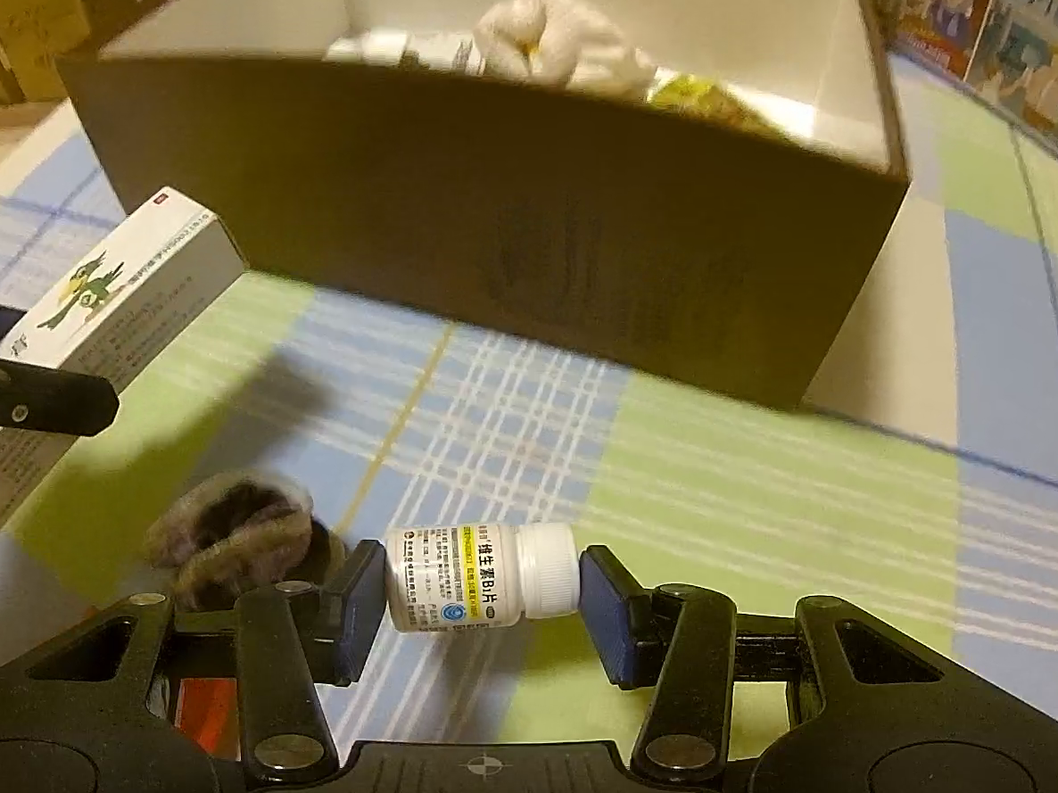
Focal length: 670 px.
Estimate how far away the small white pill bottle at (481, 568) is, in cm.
14.8
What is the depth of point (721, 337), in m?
0.231
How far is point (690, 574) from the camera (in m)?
0.214
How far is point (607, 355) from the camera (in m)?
0.265
